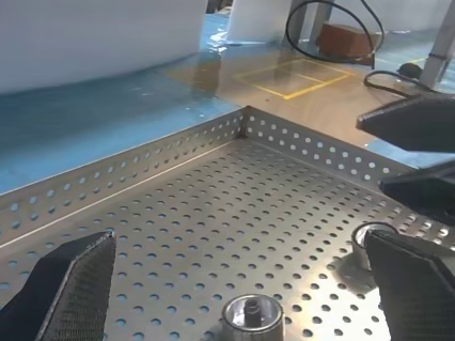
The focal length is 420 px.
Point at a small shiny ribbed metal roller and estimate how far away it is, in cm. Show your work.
Pixel: (252, 335)
Edges: (222, 328), (283, 328)
Apparent size = 283 - 222 = 61 px
True size ≈ 3.4 cm
Distance = focal length × true size / apparent size = 420 × 3.4 / 61 = 23.4 cm
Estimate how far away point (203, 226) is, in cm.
35.2
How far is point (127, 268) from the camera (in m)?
0.29
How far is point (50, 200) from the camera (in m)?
0.32
